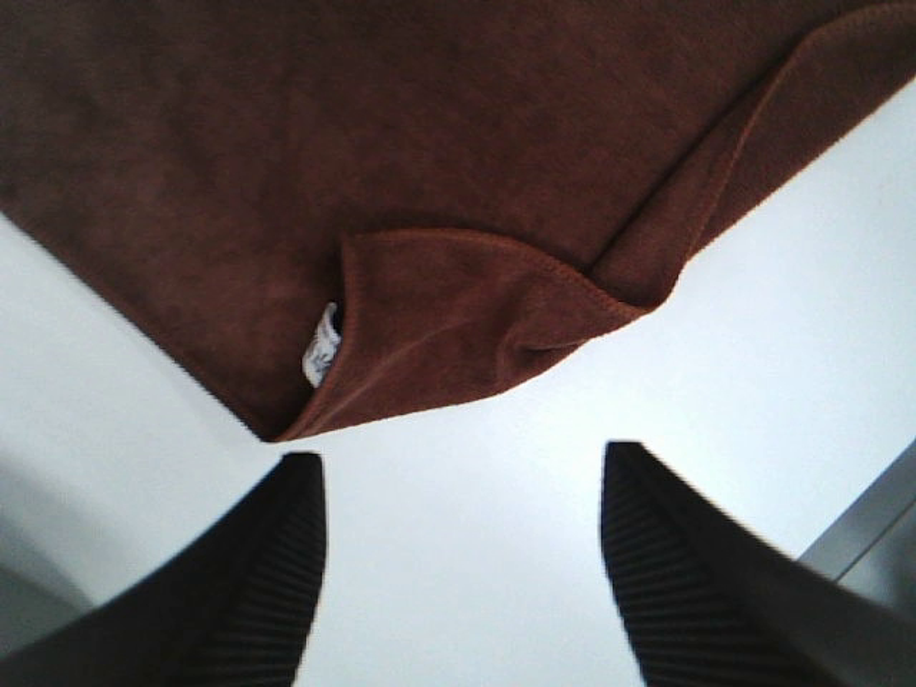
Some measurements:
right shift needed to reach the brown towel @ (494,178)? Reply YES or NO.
YES
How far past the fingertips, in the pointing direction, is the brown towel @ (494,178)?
17 cm
